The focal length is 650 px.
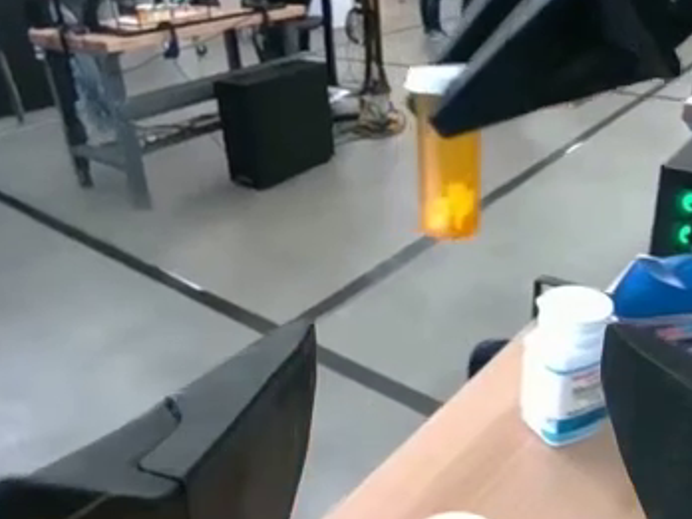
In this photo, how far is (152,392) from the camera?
6.693ft

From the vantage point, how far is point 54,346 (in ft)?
7.61

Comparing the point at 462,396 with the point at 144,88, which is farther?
the point at 144,88

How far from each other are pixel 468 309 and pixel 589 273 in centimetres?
53.6

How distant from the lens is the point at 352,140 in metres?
4.07

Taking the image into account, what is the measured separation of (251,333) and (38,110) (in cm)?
328.4

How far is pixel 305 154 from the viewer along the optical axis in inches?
142.71

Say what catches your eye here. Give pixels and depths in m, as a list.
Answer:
- small orange white-capped bottle (450, 177): 0.229 m

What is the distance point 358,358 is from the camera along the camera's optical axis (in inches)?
82.44

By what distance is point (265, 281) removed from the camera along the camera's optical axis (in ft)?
8.52

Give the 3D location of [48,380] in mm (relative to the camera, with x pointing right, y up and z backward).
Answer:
(-930, -382, -2143)

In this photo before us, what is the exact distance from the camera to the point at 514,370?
1.405 feet

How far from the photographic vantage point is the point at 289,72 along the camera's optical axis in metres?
3.40

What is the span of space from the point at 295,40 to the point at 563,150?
175.7 cm

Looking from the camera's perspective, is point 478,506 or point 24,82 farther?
point 24,82

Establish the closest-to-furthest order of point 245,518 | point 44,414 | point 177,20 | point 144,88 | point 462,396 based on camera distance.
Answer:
point 245,518 → point 462,396 → point 44,414 → point 177,20 → point 144,88

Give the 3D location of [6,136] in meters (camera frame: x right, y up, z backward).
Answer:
(-2.362, 0.869, -4.746)

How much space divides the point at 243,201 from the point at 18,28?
2.32m
